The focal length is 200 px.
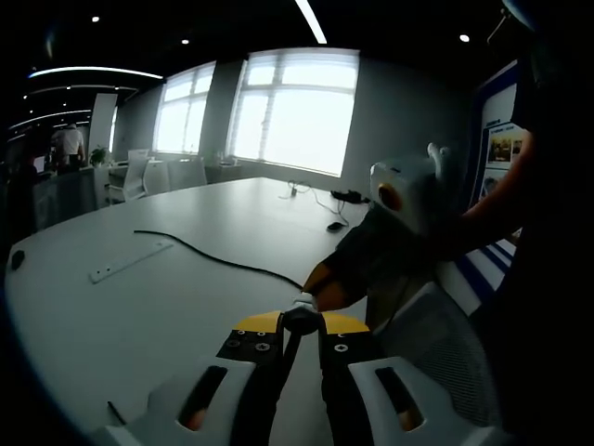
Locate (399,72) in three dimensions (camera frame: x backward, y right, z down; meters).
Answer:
(-1.594, 1.185, -1.834)

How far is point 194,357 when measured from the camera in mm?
227

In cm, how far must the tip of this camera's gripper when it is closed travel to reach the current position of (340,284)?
7.8

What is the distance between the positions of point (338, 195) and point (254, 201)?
83.1 cm

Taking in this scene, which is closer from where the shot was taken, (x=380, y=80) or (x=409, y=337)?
(x=409, y=337)

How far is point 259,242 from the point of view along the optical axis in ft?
2.176

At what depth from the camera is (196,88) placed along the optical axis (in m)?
2.973

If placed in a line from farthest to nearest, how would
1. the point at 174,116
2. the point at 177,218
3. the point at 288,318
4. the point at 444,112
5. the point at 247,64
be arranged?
the point at 174,116 > the point at 247,64 > the point at 444,112 > the point at 177,218 > the point at 288,318

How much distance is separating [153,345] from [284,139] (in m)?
2.688

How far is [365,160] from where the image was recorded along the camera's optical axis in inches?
82.01

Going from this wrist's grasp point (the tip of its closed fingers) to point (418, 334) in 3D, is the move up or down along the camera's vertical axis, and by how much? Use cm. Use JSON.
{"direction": "down", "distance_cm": 12.3}

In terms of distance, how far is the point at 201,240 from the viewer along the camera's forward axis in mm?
592

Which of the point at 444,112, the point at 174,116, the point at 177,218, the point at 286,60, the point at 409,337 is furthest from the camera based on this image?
the point at 174,116

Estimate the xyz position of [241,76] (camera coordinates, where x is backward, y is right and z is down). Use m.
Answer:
(-2.533, -1.004, -2.522)

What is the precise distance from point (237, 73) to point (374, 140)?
260.8 cm

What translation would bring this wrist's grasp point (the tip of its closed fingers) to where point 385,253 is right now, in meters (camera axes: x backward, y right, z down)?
(-0.068, 0.082, -0.030)

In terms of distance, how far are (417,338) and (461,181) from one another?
0.863 feet

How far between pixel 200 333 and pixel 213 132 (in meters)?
3.514

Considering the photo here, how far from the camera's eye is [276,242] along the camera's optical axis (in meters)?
0.686

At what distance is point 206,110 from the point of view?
2.911 m

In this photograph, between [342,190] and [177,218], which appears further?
[342,190]

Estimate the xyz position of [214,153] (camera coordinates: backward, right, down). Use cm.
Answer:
(-295.5, -145.7, -120.8)

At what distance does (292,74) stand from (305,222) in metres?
2.519

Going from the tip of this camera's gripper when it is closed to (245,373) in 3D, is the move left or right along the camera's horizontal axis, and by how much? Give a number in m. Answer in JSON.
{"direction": "left", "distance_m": 0.023}

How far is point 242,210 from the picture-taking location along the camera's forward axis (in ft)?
3.104

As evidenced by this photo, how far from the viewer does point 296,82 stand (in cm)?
224.5

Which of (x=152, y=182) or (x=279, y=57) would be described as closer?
(x=279, y=57)
